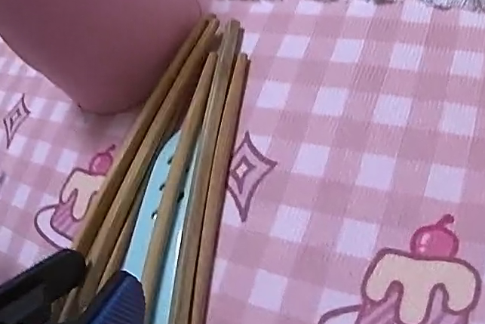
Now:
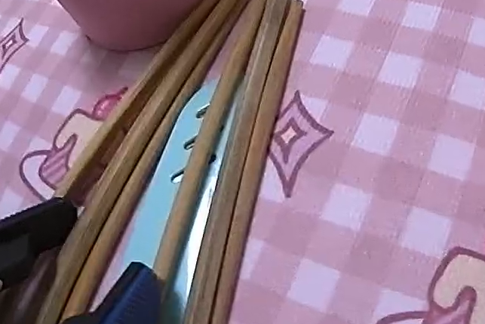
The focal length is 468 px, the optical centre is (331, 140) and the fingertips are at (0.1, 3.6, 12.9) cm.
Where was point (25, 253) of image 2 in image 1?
[41, 300]
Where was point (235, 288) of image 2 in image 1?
[207, 301]
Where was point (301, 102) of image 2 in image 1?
[250, 140]
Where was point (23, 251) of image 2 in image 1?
[39, 299]
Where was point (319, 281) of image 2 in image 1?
[273, 288]
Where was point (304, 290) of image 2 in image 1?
[261, 296]
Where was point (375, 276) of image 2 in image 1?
[316, 279]
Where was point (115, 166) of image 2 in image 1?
[112, 215]
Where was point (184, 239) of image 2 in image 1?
[162, 266]
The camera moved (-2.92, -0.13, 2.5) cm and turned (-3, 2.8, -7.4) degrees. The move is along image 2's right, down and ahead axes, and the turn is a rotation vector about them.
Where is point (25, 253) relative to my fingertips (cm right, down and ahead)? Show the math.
Match in image 1: (41, 300)
Lens distortion: too large to triangulate
Estimated depth ≈ 11.5 cm
Right of the camera ≈ -9.2 cm
Down from the camera ≈ 3.4 cm
Offset = (right, down, depth) - fingertips = (-9.2, 3.4, 11.5) - (0.1, 3.6, 12.9) = (-9.3, -0.2, -1.4) cm
Would the fingertips close on that exact spot? no
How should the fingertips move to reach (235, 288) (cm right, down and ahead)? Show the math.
Match in image 1: (207, 301)
Lens distortion: too large to triangulate
Estimated depth ≈ 12.7 cm
Right of the camera ≈ -2.8 cm
Down from the camera ≈ 4.2 cm
Offset = (right, down, depth) - fingertips = (-2.8, 4.2, 12.7) - (0.1, 3.6, 12.9) = (-2.9, 0.6, -0.2) cm
Would the fingertips close on that exact spot? maybe
